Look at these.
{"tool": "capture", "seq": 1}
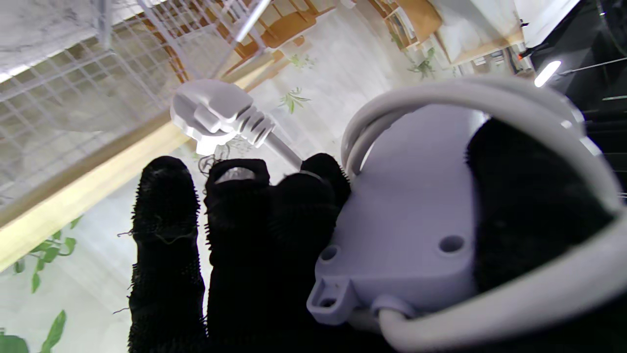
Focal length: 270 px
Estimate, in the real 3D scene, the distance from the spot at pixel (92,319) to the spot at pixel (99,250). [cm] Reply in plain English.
They're about 13.2 centimeters apart.

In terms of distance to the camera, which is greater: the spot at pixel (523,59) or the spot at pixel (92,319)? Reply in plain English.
The spot at pixel (523,59), by depth.

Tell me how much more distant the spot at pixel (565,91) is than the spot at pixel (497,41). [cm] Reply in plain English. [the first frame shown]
by 200.9 centimeters

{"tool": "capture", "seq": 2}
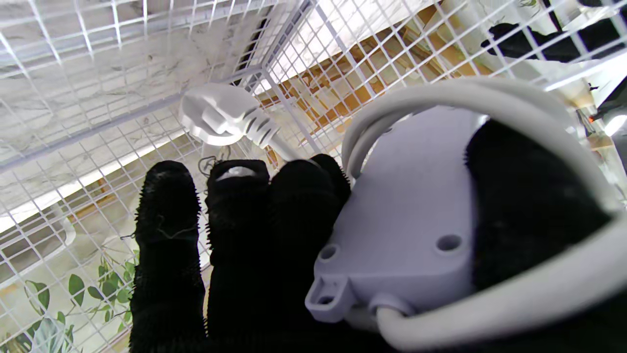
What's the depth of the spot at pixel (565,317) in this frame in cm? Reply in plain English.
Maybe 4.6 centimeters.

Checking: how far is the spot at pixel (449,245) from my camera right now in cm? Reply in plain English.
That's 6.4 centimeters.

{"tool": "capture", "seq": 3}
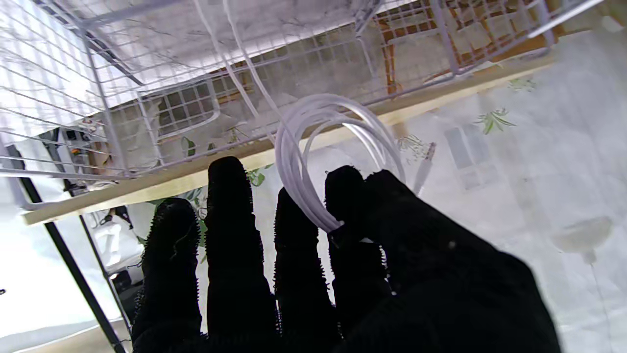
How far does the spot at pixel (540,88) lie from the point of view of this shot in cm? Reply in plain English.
I'd estimate 61.8 centimeters.

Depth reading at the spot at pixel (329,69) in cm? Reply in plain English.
About 65.4 centimeters.

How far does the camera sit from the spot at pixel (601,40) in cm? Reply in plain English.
Around 62.5 centimeters.

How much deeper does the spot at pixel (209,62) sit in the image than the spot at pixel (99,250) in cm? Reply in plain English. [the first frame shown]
Around 11.0 centimeters deeper.

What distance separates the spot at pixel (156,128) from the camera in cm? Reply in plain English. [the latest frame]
The depth is 68.8 centimeters.

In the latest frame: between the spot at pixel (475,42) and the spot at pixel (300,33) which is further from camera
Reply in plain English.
My answer is the spot at pixel (475,42).

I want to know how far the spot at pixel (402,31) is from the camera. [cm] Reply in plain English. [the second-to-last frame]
I'd estimate 96.0 centimeters.

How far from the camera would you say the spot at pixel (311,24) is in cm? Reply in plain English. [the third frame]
It's 40.5 centimeters away.

